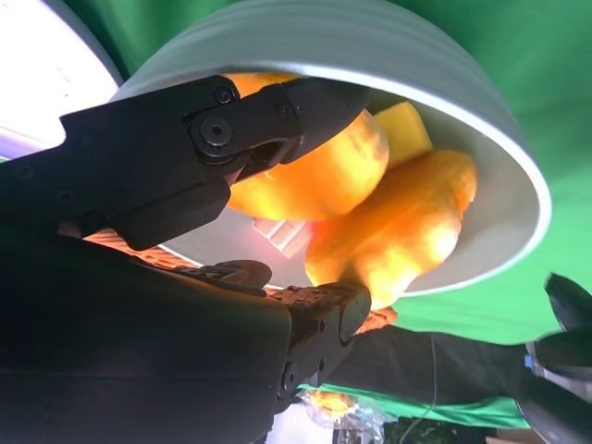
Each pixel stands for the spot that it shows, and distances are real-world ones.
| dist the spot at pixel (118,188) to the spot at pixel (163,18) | 15.3 centimeters |
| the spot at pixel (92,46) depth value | 18.7 centimeters |
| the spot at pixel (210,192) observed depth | 7.9 centimeters |
